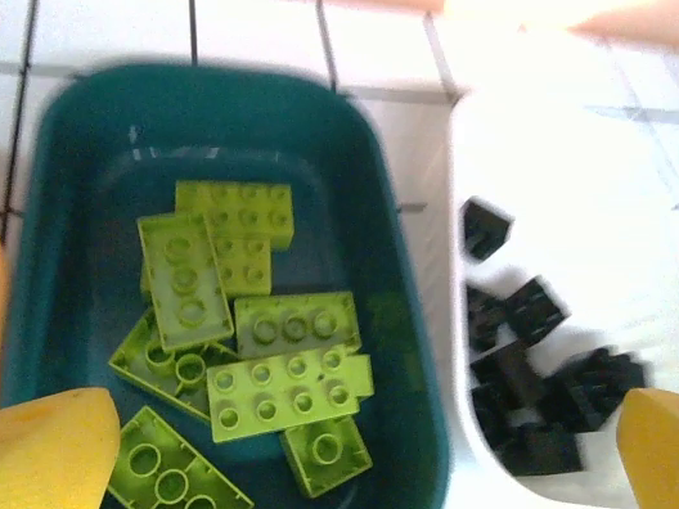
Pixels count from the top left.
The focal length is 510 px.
**Question:** The gripper should point straight at the dark teal tray seen at (79,136). How far must it move in each in-plane direction?
**Answer:** 140 mm to the left; 3 mm up

**Question:** The white tray seen at (553,175): nearer than 610 mm to the end effector's fingertips?
**Answer:** Yep

**Question:** I need the approach-axis distance from the fingertips to the dark teal tray seen at (79,136).
**Answer:** ~172 mm

